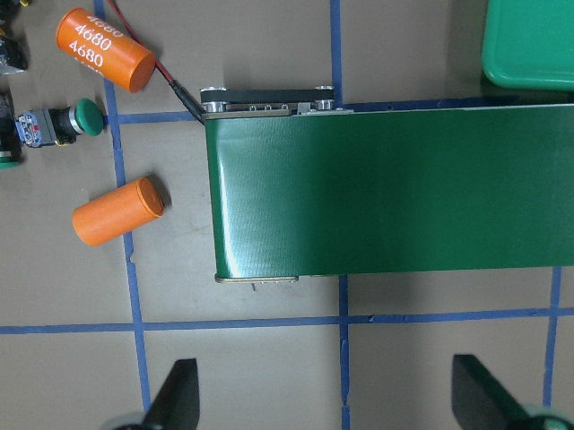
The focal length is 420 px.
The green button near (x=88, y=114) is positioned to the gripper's left.
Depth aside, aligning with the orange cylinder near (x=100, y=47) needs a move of 19.2 cm to the left and 19.0 cm up.
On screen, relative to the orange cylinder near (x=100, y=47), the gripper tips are lower.
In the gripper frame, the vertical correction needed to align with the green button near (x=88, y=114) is 13.1 cm up.
